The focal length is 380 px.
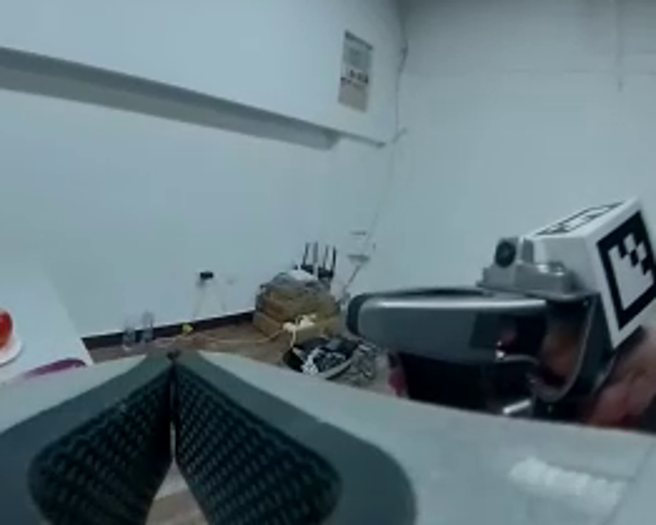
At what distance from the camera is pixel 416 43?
3.150 metres

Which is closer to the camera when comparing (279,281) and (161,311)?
(161,311)

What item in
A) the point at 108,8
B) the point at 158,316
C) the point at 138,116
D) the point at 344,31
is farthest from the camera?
the point at 344,31

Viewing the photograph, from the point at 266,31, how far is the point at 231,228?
1246mm

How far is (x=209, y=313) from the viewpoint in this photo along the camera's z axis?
242.6 centimetres

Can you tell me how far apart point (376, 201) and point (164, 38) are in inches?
94.49

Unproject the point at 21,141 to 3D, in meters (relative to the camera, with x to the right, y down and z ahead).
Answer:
(-1.275, -0.478, 1.186)

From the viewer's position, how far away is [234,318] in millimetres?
2626

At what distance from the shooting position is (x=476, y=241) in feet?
10.372

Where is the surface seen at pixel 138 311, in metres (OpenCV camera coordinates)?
(-1.026, 0.315, 1.981)

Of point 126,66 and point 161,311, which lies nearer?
point 126,66

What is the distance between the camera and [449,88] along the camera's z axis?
3.092 m

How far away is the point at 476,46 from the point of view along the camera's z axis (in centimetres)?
290.8

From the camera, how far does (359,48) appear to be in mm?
2742

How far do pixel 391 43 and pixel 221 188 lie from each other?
213.1 cm

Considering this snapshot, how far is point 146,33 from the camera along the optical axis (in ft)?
4.480

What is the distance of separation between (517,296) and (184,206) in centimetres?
201.4

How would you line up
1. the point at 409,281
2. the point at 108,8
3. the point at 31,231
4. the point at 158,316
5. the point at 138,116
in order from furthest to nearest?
the point at 409,281 → the point at 158,316 → the point at 138,116 → the point at 31,231 → the point at 108,8

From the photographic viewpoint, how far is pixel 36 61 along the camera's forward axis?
3.660ft

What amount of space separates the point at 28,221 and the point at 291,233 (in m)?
1.845

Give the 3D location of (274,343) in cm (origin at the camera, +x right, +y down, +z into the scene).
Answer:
(-33.1, 53.6, 254.3)

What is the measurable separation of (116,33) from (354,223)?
96.77 inches
